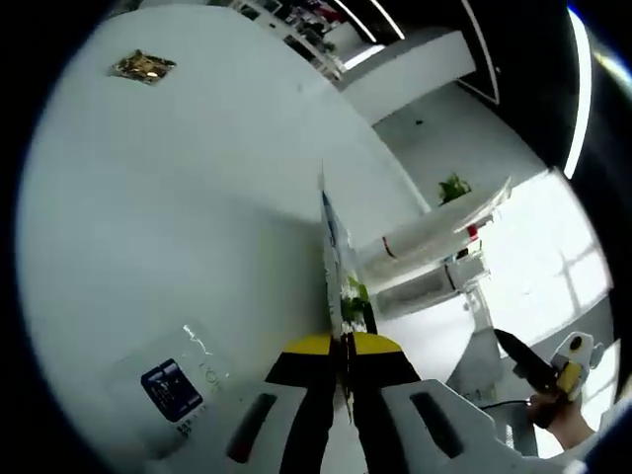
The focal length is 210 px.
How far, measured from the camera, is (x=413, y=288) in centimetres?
19.4

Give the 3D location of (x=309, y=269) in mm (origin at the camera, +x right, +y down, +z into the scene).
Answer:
(-20, 20, 157)

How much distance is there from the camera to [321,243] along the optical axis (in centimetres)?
18.5

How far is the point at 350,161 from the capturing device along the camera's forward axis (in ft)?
1.211

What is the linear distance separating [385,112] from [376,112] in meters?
0.132

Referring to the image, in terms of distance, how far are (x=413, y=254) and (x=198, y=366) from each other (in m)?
0.211

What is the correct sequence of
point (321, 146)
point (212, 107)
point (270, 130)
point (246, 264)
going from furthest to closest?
point (321, 146) > point (270, 130) > point (212, 107) > point (246, 264)

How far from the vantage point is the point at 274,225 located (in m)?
0.147

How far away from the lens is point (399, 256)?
0.214 m

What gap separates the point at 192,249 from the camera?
89 millimetres

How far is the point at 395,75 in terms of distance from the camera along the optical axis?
190.0 cm

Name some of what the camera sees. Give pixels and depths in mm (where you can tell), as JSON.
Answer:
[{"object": "white table", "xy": [178, 217], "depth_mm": 88}, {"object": "tube", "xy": [434, 229], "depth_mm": 187}, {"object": "gold wrapper", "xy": [143, 66]}, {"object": "blue label", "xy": [175, 380]}]

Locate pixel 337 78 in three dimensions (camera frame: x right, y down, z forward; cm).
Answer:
(0.7, -182.3, 178.7)

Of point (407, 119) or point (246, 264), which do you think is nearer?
point (246, 264)

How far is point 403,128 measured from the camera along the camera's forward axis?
280.1 centimetres

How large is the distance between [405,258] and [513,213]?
2.478 m

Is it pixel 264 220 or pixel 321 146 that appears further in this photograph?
pixel 321 146

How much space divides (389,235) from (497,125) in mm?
3219
